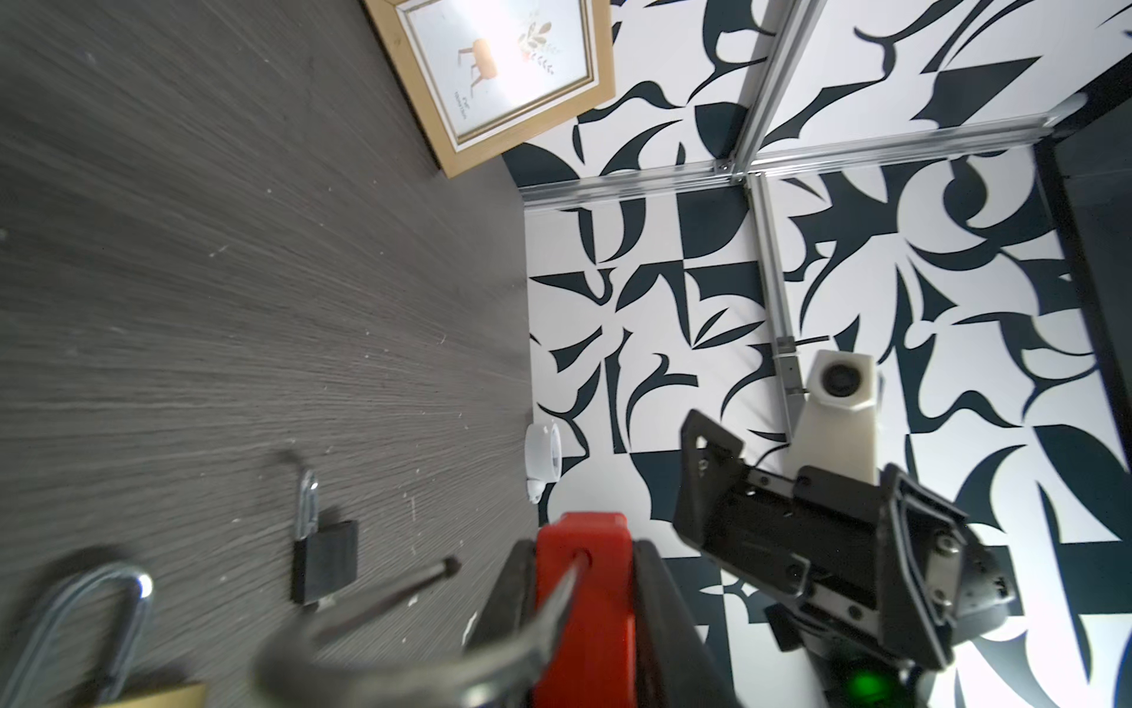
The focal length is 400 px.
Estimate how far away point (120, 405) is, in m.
0.129
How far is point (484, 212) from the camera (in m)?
0.514
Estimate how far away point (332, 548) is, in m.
0.198
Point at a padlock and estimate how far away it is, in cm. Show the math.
Pixel: (324, 569)
Endpoints: (295, 536), (357, 540)
Apparent size = √((357 - 295)² + (540 - 536)²) = 62 px
Actual size ≈ 3.0 cm
Depth = focal length · actual size / apparent size = 400 · 3.0 / 62 = 19.4 cm
